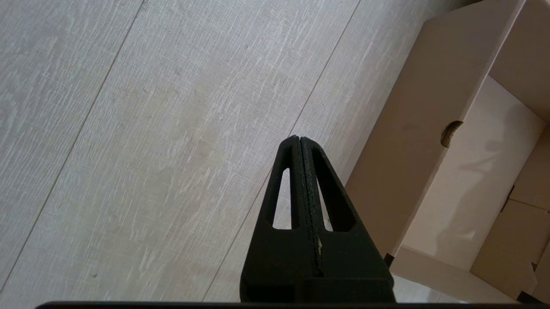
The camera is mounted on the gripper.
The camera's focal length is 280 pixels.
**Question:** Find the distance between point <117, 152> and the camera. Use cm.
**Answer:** Estimated at 29.3 cm.

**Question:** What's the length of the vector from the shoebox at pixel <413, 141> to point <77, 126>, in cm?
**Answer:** Around 34.5 cm, point to point.

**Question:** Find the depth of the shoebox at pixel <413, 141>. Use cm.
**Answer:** It's roughly 29.4 cm from the lens.

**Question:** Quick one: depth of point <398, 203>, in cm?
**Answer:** The depth is 28.4 cm.

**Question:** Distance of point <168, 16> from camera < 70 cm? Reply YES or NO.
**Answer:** YES

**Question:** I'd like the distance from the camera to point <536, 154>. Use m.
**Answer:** 0.415 m, roughly.

